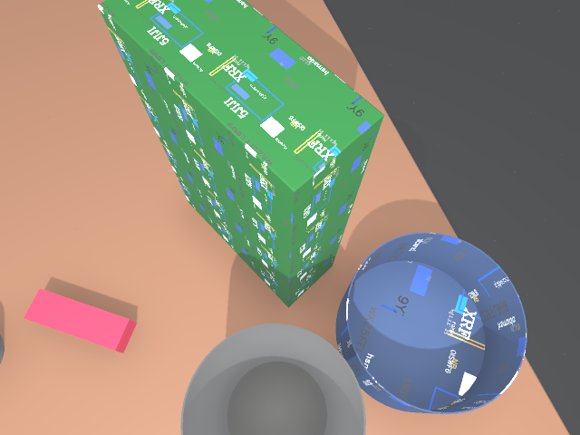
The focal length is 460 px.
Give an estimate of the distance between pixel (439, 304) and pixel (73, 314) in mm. 314 mm
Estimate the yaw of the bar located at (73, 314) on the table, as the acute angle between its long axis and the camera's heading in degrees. 74 degrees
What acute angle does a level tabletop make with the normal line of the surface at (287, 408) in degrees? 90 degrees
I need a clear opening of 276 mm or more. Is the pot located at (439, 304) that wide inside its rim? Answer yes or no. no
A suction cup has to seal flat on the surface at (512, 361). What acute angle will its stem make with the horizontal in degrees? 0 degrees
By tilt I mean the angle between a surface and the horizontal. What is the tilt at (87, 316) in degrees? 0 degrees
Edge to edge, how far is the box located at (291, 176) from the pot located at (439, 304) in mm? 24 mm
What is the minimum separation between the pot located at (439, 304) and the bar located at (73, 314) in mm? 174 mm
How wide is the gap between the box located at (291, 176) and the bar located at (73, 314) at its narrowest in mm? 106 mm
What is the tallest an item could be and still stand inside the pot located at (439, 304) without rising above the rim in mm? 71 mm
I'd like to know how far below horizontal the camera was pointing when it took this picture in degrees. 67 degrees
